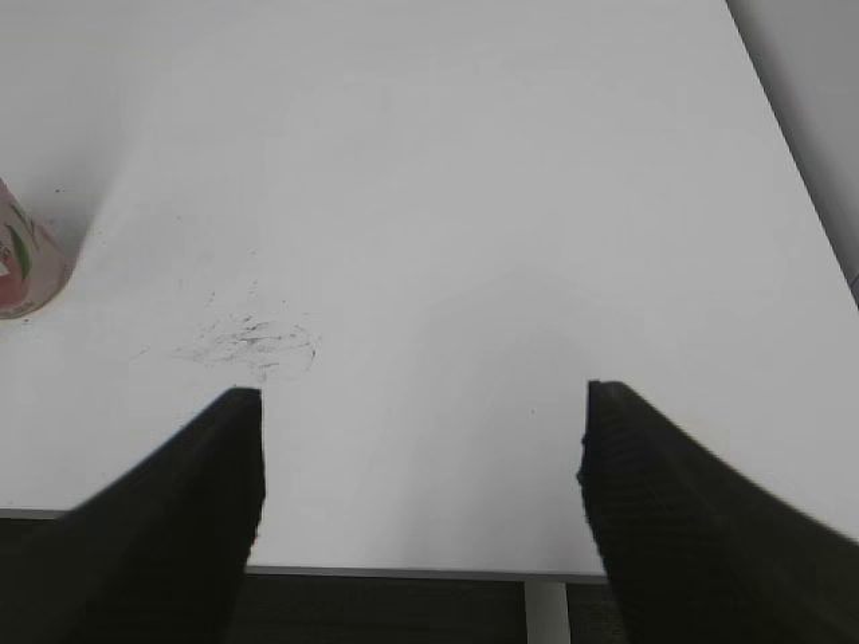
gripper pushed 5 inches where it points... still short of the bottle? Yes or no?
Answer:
Yes.
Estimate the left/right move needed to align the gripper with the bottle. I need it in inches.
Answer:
Left: 9.1 inches.
